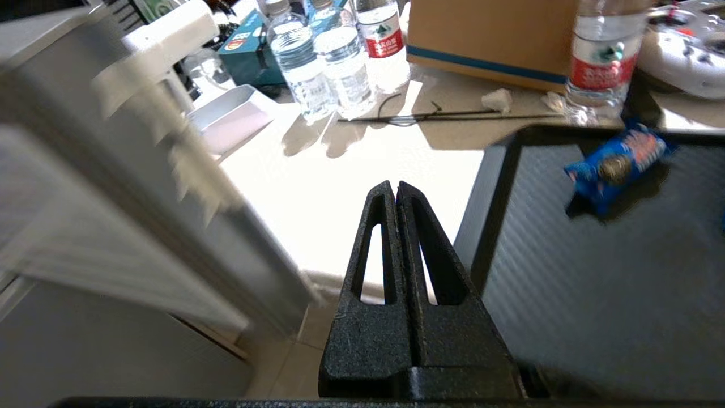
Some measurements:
<question>In this picture, how far from the camera is the cardboard box at 487,34?</question>
<answer>approx. 46.9cm</answer>
<question>In this picture, how far from the camera is the surface at 409,49?</question>
<answer>approx. 53.2cm</answer>
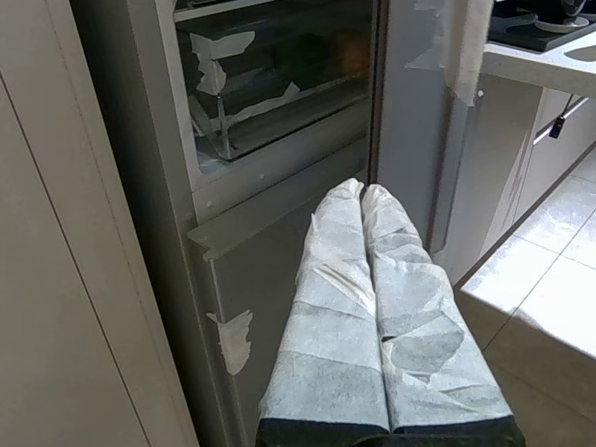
<question>In this picture, how far from the camera is the surface at 591,366?</question>
<answer>approx. 130.9cm</answer>
<question>In this picture, how far from the camera is the surface at 99,394?</question>
<answer>approx. 61.9cm</answer>
